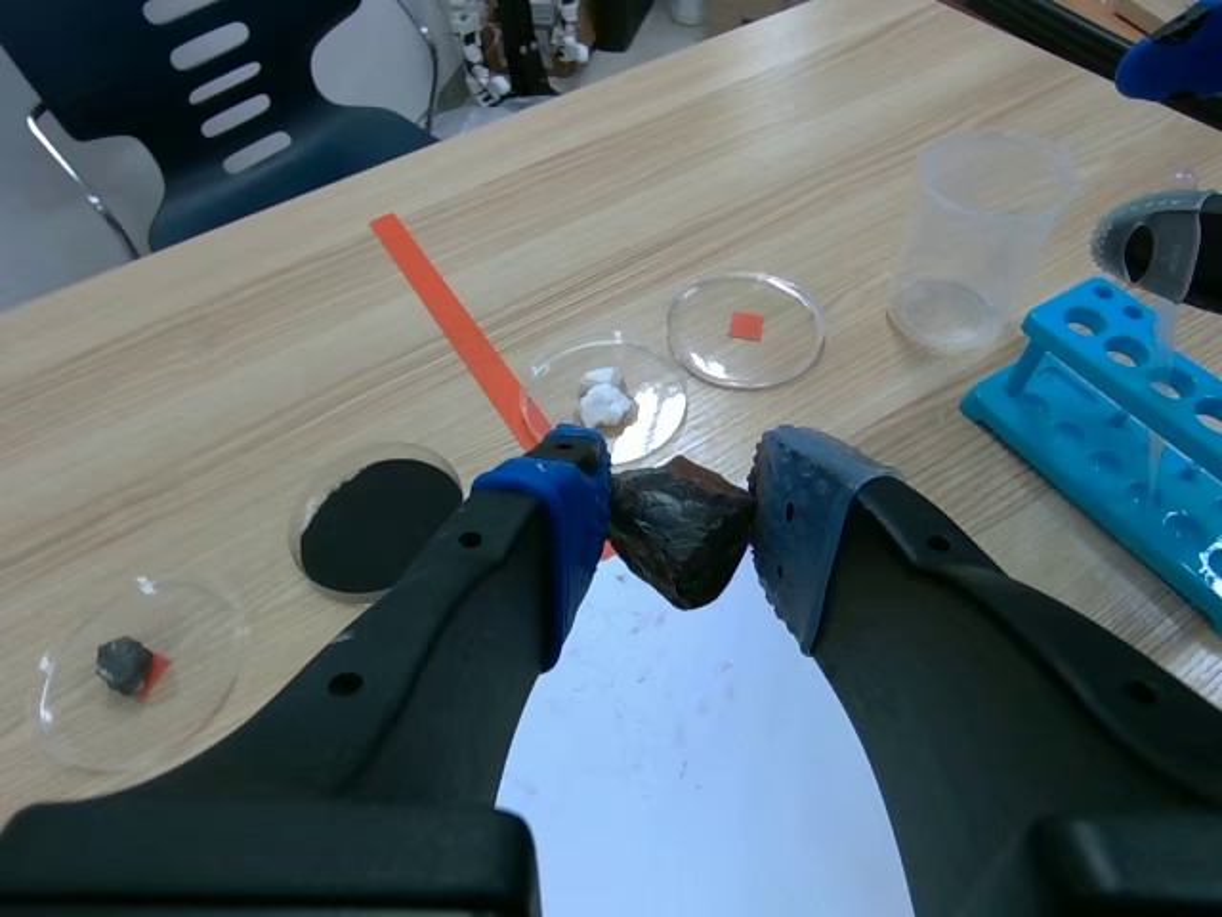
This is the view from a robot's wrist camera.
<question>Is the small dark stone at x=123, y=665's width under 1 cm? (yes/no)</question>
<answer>No.</answer>
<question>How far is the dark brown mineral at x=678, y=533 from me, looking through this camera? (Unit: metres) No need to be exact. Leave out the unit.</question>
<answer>0.13</answer>
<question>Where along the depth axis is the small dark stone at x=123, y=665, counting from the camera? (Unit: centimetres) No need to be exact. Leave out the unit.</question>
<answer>32</answer>
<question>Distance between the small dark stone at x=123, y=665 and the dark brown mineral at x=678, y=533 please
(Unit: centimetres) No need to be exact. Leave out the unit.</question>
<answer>30</answer>
